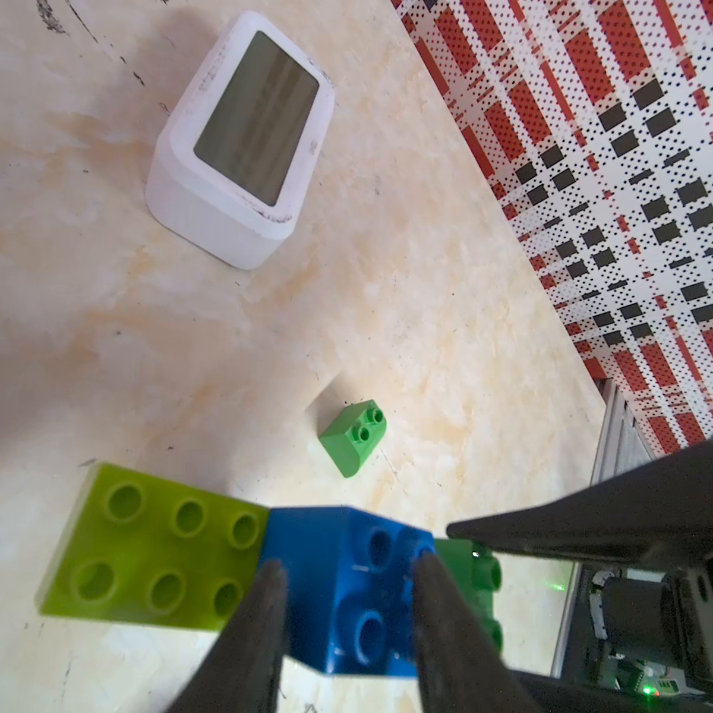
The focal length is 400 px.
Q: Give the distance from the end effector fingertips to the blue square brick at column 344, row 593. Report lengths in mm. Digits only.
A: 6
